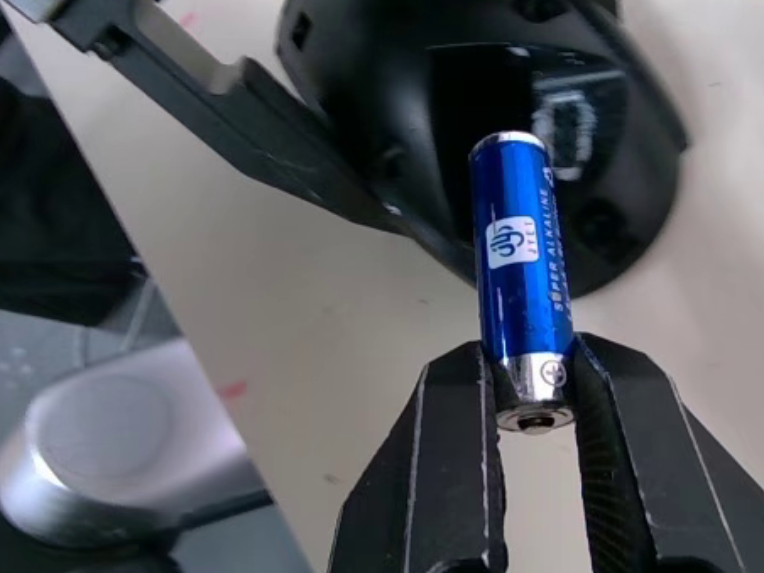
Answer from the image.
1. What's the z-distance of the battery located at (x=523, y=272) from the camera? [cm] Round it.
Somewhere near 10 cm.
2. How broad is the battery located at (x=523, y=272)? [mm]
About 14 mm, judging by the image.
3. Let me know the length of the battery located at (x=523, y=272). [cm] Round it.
5 cm or so.
